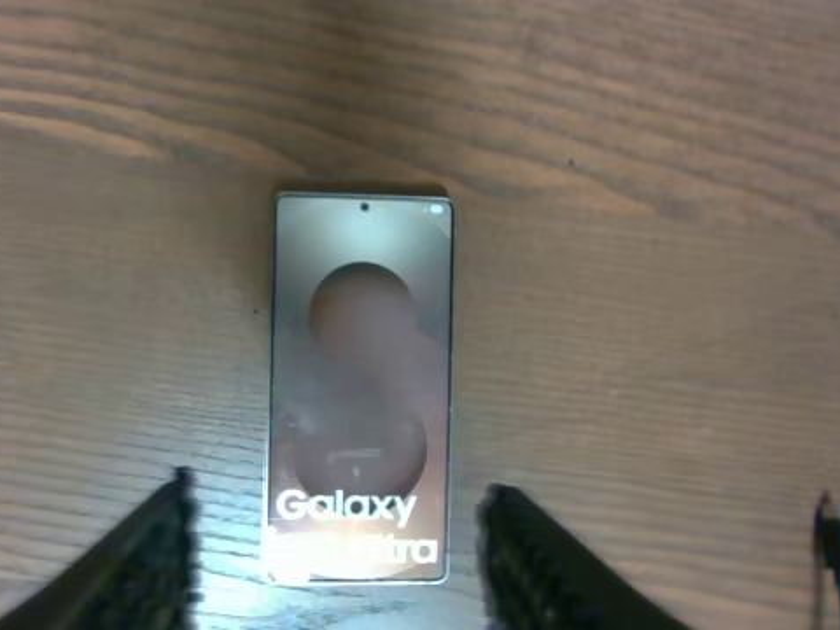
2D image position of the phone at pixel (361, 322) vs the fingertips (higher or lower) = higher
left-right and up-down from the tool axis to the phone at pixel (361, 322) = 0.3 centimetres right / 3.7 centimetres down
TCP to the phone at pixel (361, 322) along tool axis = 14.4 centimetres
